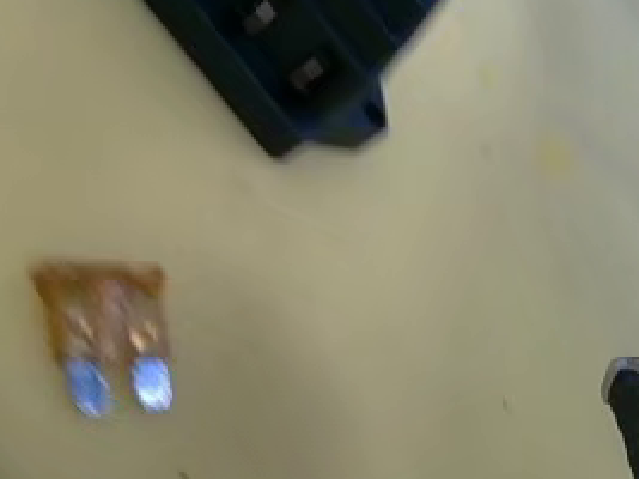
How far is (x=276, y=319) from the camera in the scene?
0.15m

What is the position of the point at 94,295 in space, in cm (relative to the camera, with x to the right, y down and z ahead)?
(-2.9, 0.7, 12.0)

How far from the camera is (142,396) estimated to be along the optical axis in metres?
0.12

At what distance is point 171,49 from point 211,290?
50 millimetres

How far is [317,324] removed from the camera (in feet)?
0.51

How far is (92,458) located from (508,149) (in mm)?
160

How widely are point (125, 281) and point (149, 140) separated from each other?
32 millimetres

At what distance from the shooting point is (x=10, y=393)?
10.4 cm

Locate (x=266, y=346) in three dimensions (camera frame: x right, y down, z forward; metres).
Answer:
(-0.008, 0.016, 0.143)

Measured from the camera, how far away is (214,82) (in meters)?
0.17

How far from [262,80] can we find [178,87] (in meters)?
0.01

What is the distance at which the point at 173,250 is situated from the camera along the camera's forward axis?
5.44 inches

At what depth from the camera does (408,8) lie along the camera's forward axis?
0.17 m

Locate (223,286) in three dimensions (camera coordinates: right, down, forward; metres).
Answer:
(-0.015, 0.007, 0.143)

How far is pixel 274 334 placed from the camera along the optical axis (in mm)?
146

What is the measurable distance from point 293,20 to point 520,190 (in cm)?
9.3

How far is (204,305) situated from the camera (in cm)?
13.7
